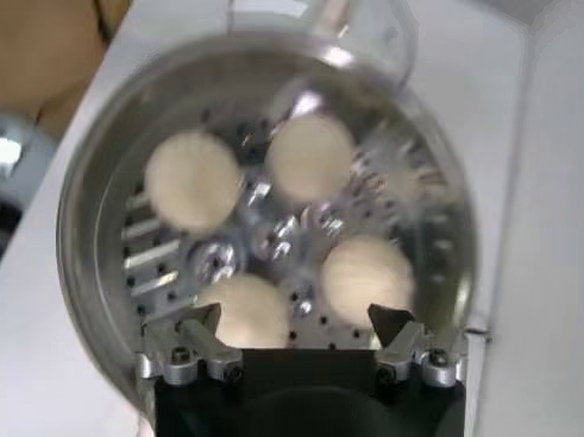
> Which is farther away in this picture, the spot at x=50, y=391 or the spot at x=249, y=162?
The spot at x=50, y=391.
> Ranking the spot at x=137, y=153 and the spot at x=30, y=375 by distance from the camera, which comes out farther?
The spot at x=30, y=375.
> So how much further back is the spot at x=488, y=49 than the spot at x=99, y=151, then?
Roughly 0.378 m.
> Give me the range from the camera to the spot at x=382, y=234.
Roughly 0.356 m.
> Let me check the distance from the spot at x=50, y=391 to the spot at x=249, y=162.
Roughly 0.320 m.
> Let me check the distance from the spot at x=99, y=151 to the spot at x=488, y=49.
Roughly 0.636 m.
